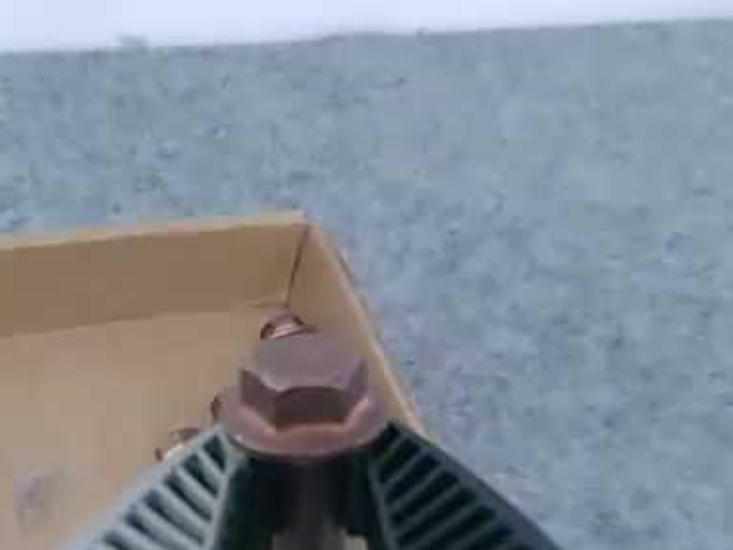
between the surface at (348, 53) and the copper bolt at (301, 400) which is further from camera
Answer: I think the surface at (348, 53).
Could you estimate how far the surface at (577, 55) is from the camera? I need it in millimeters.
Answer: 489 millimeters from the camera.
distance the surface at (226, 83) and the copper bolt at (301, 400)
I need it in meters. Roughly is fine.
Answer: Estimated: 0.32 meters.
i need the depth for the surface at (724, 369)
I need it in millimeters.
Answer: Its depth is about 356 millimeters.
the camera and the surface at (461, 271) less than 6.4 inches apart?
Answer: No
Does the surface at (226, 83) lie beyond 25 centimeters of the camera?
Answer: Yes
